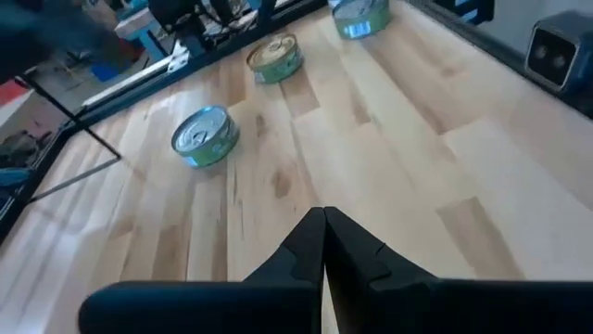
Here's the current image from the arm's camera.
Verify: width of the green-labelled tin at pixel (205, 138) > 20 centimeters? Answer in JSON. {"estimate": false}
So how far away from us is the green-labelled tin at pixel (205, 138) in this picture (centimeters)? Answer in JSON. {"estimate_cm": 37.3}
